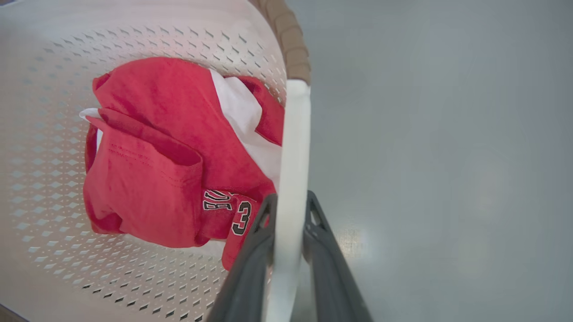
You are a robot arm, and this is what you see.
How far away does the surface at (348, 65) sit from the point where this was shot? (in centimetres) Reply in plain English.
From the viewpoint of this photo, the surface at (348, 65) is 27.0 centimeters away.
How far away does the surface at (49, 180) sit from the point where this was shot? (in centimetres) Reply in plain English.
From the viewpoint of this photo, the surface at (49, 180) is 21.4 centimeters away.
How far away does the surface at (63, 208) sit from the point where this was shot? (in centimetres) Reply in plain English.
From the viewpoint of this photo, the surface at (63, 208) is 22.1 centimeters away.
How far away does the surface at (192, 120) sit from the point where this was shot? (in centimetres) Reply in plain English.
From the viewpoint of this photo, the surface at (192, 120) is 18.1 centimeters away.
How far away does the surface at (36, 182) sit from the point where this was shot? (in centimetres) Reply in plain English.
From the viewpoint of this photo, the surface at (36, 182) is 20.6 centimeters away.
